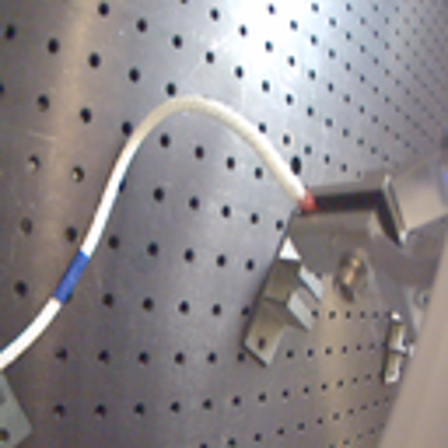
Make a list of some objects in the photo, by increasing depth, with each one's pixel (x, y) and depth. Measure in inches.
- metal clip bracket: [281, 302], 9.5 in
- metal clip bracket: [397, 344], 14.4 in

